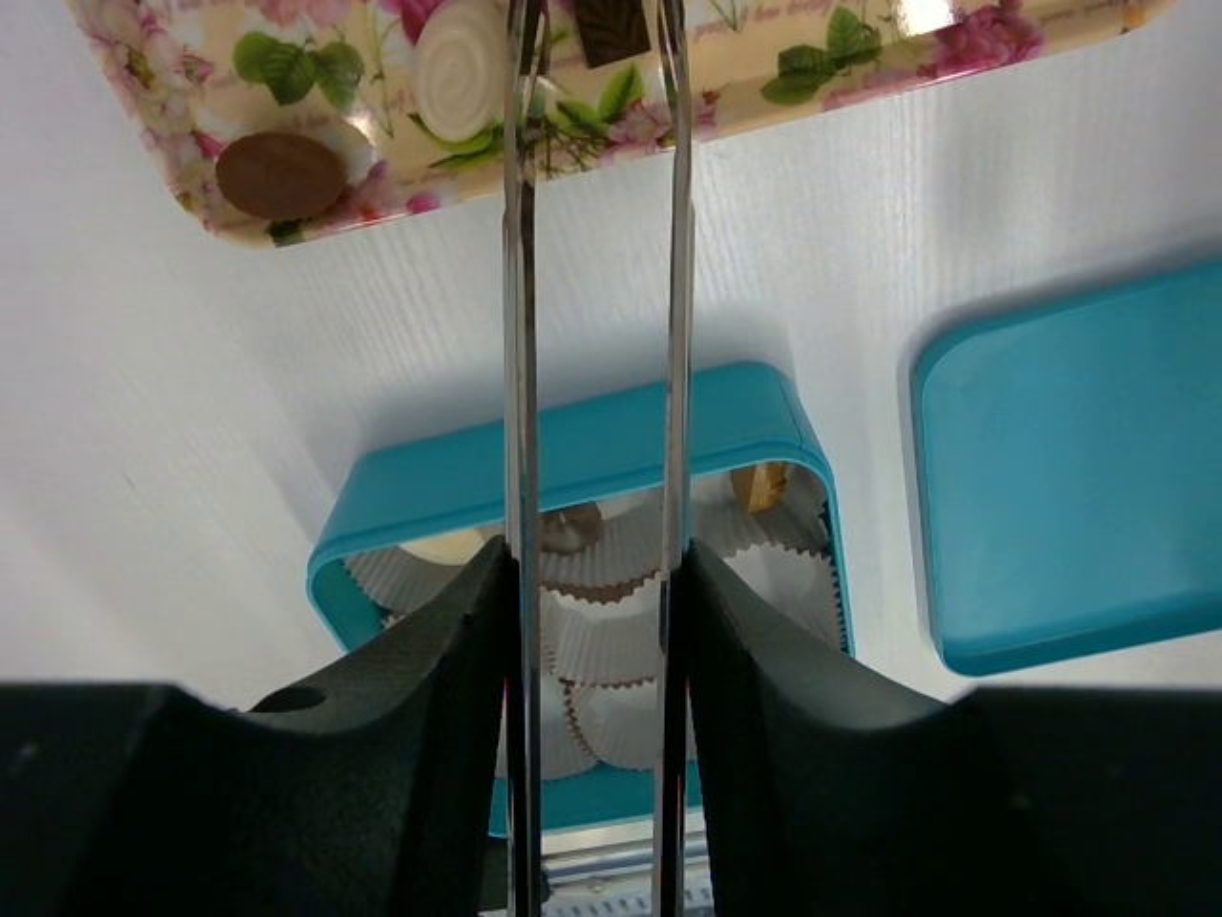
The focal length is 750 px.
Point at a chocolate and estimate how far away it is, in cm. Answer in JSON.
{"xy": [277, 176], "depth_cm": 21.6}
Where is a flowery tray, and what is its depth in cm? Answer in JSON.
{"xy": [205, 71], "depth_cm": 21.7}
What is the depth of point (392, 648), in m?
0.089
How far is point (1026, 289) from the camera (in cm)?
26.0
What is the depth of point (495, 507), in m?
0.243
